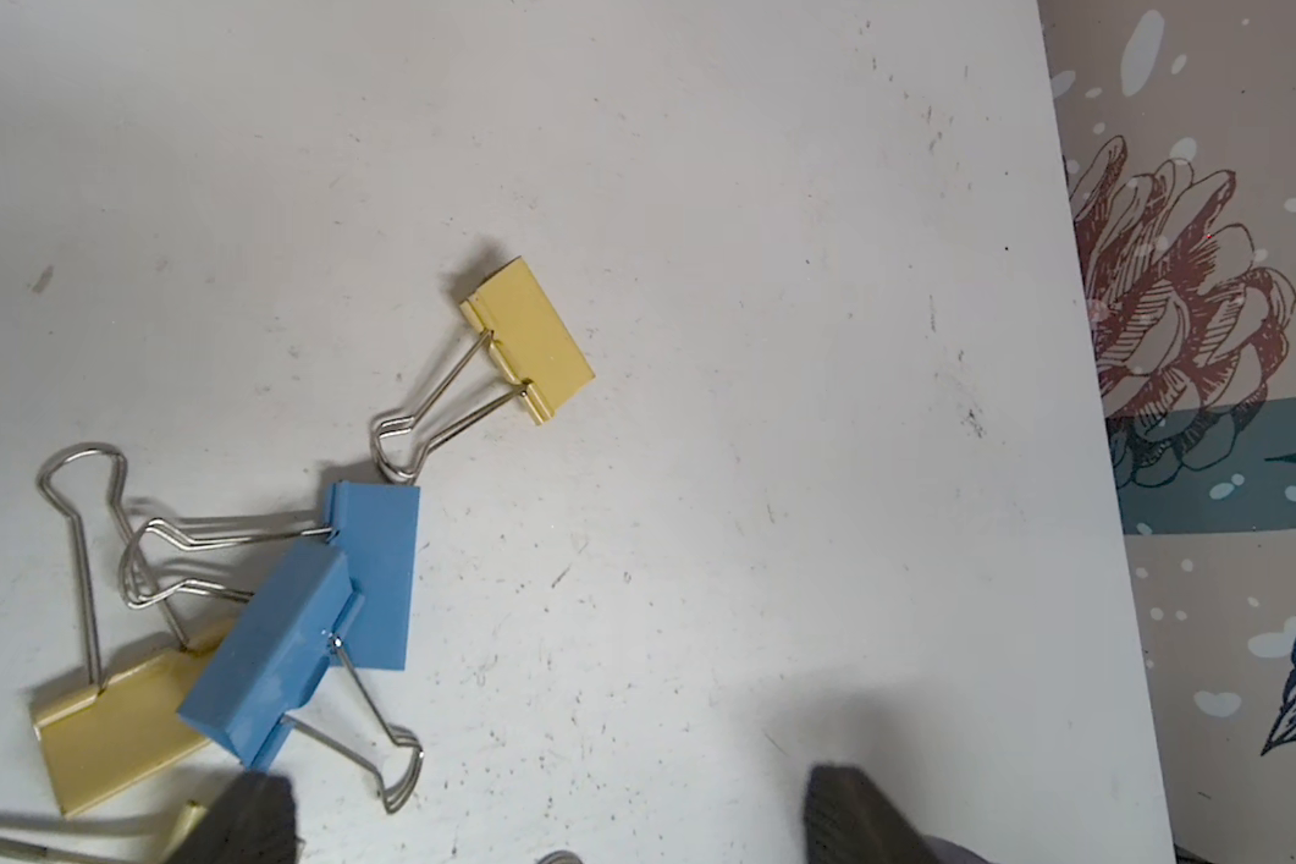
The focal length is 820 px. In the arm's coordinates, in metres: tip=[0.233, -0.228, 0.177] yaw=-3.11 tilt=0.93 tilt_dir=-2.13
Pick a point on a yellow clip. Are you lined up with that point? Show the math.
Yellow clip: pixel (116, 741)
Where the gripper would land if lowered straight down: (209, 676)
Gap right in the picture ≈ -0.017 m
Gap up in the picture ≈ -0.013 m
Picture right, in the arm's axes = (cos(yaw), sin(yaw)) = (cos(-3.11), sin(-3.11)) = (-1.000, -0.032)
Picture up, in the arm's axes = (-sin(yaw), cos(yaw)) = (0.032, -1.000)
Move = gap right × picture right + gap up × picture up = -0.017 × (-1.000, -0.032) + (-0.013) × (0.032, -1.000) = (0.017, 0.014) m
Goal = tip + move = (0.233, -0.228) + (0.017, 0.014) = (0.250, -0.214) m
Length of the move = √(0.017² + 0.014²) = 0.022 m
Lined up (within 0.02 m)? 0.022 ≥ 0.02, so no
